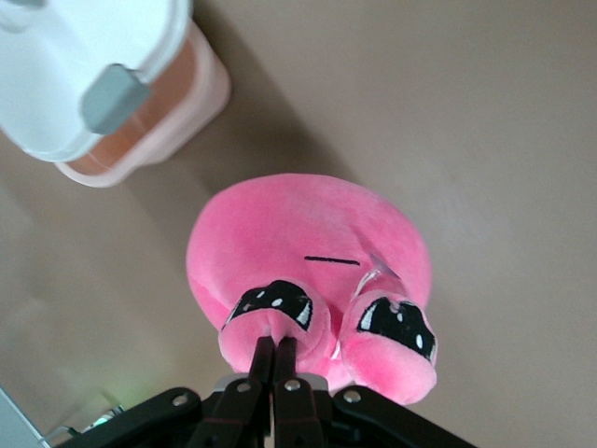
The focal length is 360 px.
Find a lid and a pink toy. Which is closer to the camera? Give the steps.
Lid: pixel (81, 61), depth ≈ 32.1 cm
Pink toy: pixel (305, 257), depth ≈ 20.3 cm
Comparison: 20.3 < 32.1
Closer: pink toy
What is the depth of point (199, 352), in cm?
61.3
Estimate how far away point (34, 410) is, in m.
0.71
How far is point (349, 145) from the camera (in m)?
0.51
